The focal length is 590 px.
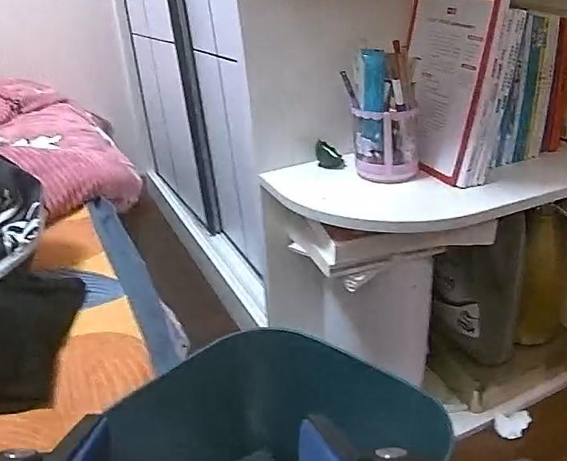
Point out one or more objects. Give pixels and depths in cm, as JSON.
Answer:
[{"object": "white corner shelf", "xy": [442, 194], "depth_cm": 80.4}, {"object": "small white scrap", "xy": [512, 425], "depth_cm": 94.6}]

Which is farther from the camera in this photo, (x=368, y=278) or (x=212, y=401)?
(x=368, y=278)

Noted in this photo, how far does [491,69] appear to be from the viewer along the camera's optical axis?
76.2 centimetres

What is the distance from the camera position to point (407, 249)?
829 millimetres

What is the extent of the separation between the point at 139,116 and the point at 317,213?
1.223 m

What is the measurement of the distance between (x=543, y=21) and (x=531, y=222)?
0.323 m

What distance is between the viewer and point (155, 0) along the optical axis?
1.337 meters

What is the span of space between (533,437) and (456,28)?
2.237 feet

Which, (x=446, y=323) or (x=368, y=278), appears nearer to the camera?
(x=368, y=278)

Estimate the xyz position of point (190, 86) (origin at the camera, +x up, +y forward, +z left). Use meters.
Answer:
(0.330, 1.316, 0.206)

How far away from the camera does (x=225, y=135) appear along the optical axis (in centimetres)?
123.2

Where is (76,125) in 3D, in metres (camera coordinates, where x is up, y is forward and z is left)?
(0.246, 1.279, 0.462)

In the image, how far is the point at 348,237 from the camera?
803 mm

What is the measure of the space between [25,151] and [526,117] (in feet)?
2.615

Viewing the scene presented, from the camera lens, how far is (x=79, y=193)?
0.893 meters

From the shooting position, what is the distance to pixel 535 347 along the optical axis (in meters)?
1.016

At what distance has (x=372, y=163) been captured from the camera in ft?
2.757

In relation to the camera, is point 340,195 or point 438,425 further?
point 340,195
